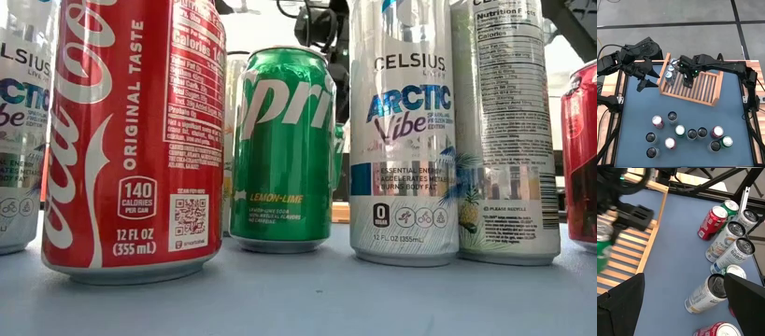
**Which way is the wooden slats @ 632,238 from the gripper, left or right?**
Left

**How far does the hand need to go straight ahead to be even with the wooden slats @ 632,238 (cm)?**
~38.9 cm

